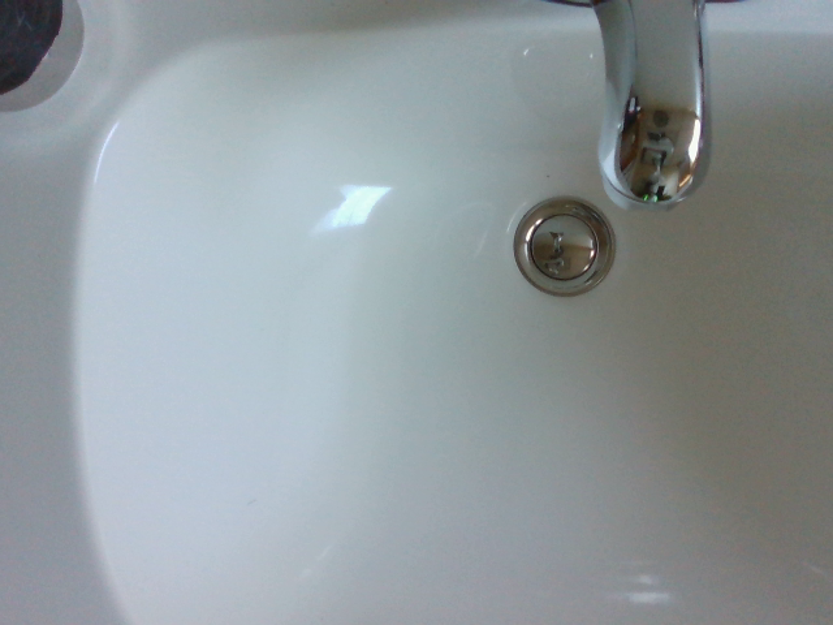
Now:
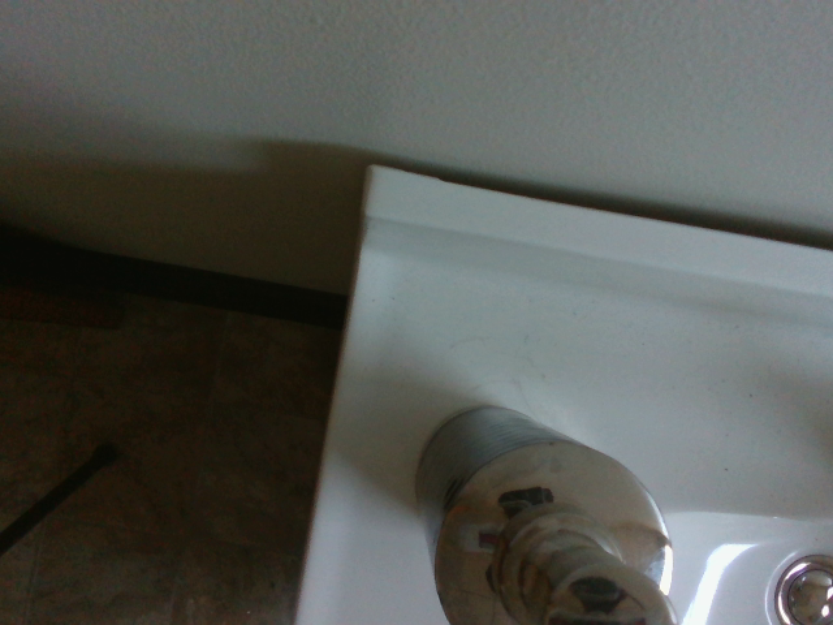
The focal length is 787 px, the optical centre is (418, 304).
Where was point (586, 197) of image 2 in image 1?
out of view
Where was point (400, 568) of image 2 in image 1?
out of view
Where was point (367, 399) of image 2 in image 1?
out of view
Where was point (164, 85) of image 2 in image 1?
out of view
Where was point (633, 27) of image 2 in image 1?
out of view
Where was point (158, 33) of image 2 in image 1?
out of view
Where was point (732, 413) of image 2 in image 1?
out of view
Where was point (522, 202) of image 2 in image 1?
out of view
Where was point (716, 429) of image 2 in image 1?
out of view
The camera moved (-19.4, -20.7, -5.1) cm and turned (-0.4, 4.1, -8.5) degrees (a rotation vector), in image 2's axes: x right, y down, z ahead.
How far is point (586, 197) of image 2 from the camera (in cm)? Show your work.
In image 1: out of view, so can't triangulate
Depth by eye ≈ 31.5 cm
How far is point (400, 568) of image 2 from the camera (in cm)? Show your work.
In image 1: out of view, so can't triangulate
Depth by eye ≈ 36.1 cm
